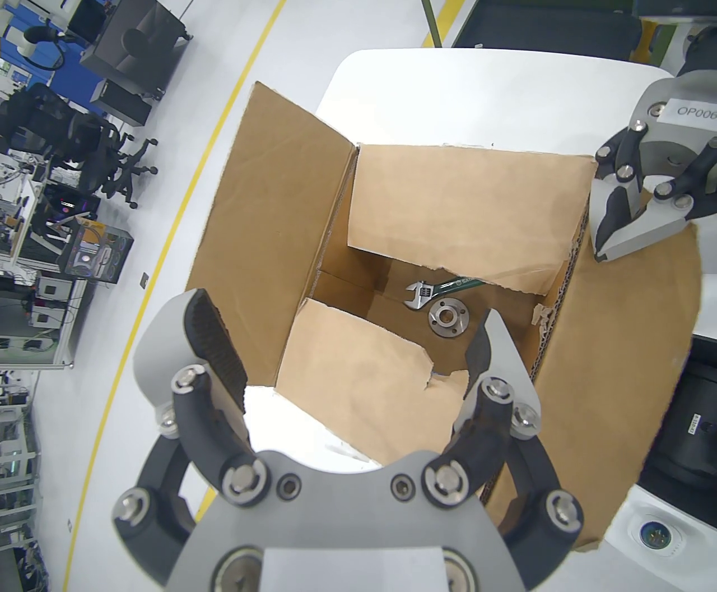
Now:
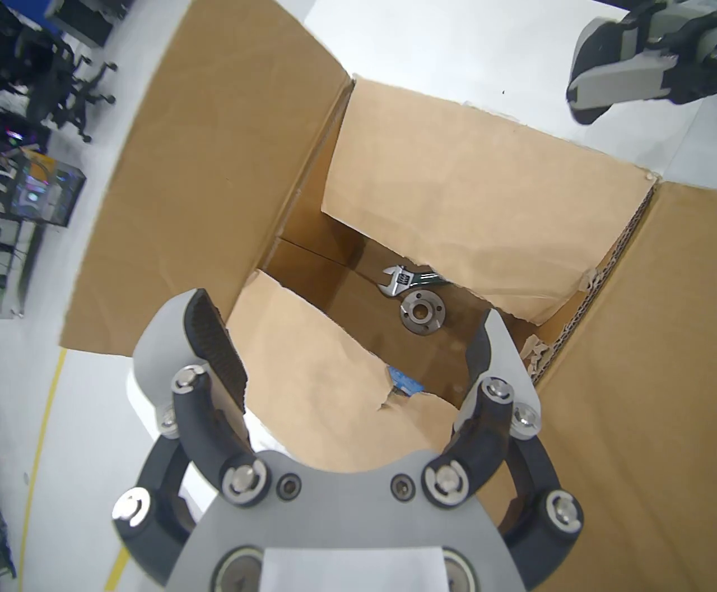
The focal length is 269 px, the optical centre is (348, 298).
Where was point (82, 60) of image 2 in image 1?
[126, 138]
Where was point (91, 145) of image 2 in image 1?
[137, 210]
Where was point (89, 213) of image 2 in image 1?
[136, 270]
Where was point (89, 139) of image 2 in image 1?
[136, 205]
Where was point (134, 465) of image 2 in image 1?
hidden
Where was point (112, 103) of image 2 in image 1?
[155, 174]
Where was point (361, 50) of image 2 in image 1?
[368, 122]
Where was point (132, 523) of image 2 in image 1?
on the gripper
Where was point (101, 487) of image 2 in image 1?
hidden
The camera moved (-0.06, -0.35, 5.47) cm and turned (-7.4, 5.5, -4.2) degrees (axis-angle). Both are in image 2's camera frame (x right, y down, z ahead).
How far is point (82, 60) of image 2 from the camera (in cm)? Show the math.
Same point in image 1: (126, 138)
Lens distortion: too large to triangulate
Depth by eye ≈ 228.5 cm
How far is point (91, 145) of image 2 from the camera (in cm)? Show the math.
Same point in image 1: (137, 210)
Lens distortion: too large to triangulate
Depth by eye ≈ 200.1 cm
